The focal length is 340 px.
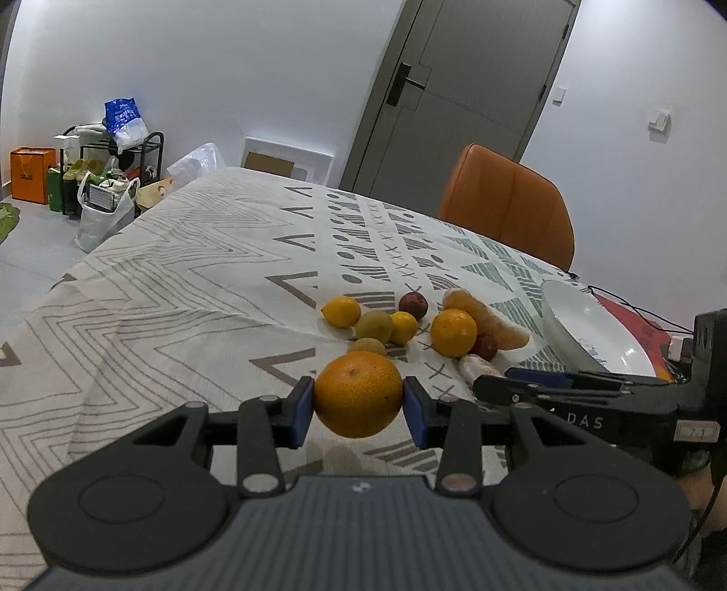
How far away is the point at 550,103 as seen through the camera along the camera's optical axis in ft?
4.49

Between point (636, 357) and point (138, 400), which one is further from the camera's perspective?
point (636, 357)

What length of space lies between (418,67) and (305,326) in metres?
1.63

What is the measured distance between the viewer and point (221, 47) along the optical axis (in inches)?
46.87

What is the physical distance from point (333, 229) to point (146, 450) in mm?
351

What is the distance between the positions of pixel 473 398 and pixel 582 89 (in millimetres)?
1721

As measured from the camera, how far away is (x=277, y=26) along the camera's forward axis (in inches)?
45.89

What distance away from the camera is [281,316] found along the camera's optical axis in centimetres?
24.0

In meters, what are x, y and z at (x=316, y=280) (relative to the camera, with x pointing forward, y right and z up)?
(0.281, -0.037, 0.019)

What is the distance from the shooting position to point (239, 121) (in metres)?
1.43

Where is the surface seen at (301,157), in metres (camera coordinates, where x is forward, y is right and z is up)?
(1.558, -0.298, 0.731)

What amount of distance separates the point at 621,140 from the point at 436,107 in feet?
2.99

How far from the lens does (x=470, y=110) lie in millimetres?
1472

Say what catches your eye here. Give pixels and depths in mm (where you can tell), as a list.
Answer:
- plate (590,336): 391 mm
- shoe rack (113,172): 1255 mm
- orange chair (504,204): 830 mm
- black cable (636,309)

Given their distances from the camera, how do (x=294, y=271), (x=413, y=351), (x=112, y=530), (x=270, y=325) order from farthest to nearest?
(x=294, y=271)
(x=413, y=351)
(x=270, y=325)
(x=112, y=530)

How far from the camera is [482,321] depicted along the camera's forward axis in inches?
10.66

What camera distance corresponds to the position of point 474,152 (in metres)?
0.74

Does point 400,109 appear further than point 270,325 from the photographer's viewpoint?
Yes
